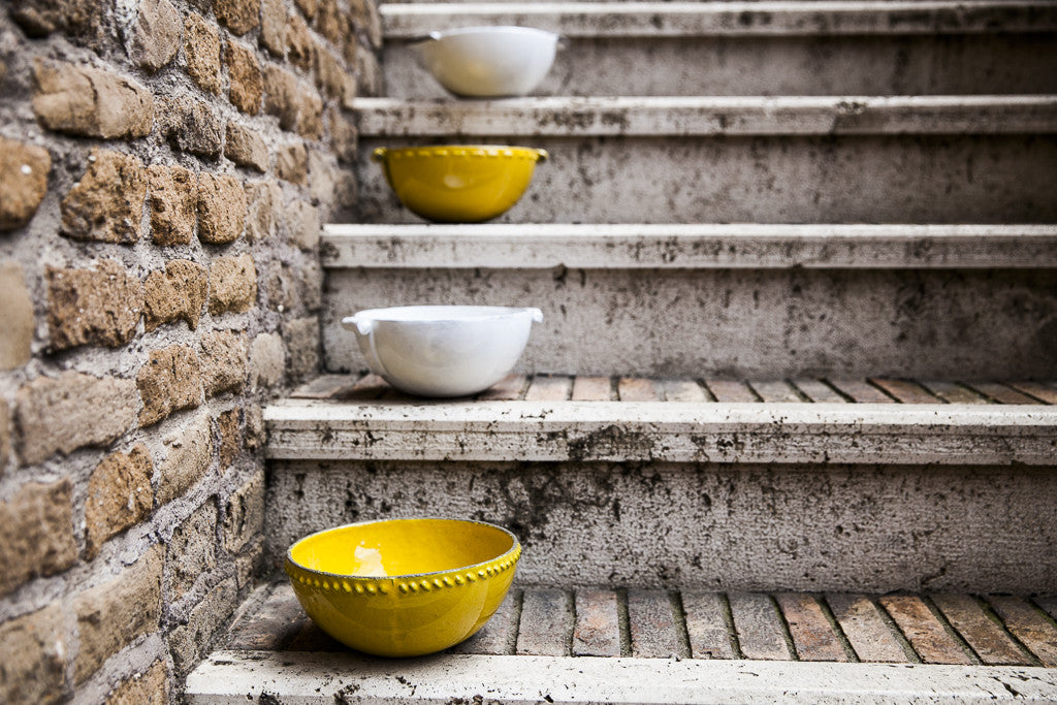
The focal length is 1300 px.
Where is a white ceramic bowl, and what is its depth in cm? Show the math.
Position in the image: (443, 346)
Edge pixels: (360, 346), (527, 340)
Span in the image = √((527 - 360)² + (346 - 340)²) = 167 px
Real span ≈ 18.9 cm
Distance = focal length × real span / span in the image = 1300 × 18.9 / 167 = 147.1 cm
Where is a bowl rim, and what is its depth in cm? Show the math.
Position in the image: (405, 576)
Edge pixels: (287, 555), (519, 542)
Span in the image = √((519 - 287)² + (555 - 542)²) = 232 px
Real span ≈ 23.0 cm
Distance = focal length × real span / span in the image = 1300 × 23.0 / 232 = 128.9 cm
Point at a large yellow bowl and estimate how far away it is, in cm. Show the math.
Position in the image: (404, 582)
Edge pixels: (294, 588), (514, 572)
Span in the image = √((514 - 294)² + (588 - 572)²) = 221 px
Real span ≈ 21.2 cm
Distance = focal length × real span / span in the image = 1300 × 21.2 / 221 = 124.7 cm
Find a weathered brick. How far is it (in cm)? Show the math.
Position in the image: (118, 612)
Edge pixels: (74, 678), (161, 551)
Span in the image = √((161 - 74)² + (678 - 551)²) = 154 px
Real span ≈ 13.4 cm
Distance = focal length × real span / span in the image = 1300 × 13.4 / 154 = 113.1 cm
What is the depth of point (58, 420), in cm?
105.1
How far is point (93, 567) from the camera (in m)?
1.103
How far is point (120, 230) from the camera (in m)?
1.132
